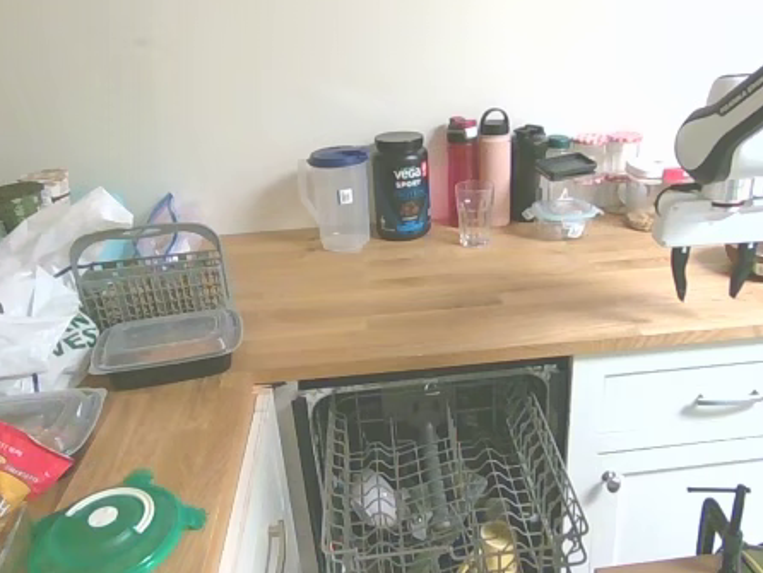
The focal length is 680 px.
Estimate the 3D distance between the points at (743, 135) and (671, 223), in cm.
22.7
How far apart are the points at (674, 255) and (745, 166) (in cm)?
22.5
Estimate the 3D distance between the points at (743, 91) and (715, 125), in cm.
5.5
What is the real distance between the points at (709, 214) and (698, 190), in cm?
4.2
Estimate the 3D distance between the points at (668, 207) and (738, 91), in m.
0.237
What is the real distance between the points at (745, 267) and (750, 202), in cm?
11.3
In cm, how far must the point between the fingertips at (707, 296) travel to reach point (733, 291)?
4.0
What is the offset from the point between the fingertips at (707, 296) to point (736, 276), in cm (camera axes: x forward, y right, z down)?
-1.7, 3.8, -3.3
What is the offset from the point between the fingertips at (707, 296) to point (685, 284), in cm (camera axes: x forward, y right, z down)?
-2.3, -4.5, -2.0
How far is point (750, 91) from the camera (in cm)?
79.6
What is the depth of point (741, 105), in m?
0.810
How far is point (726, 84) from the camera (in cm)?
94.9
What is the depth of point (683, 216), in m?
1.026
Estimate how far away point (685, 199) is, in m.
1.020
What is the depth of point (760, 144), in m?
0.864
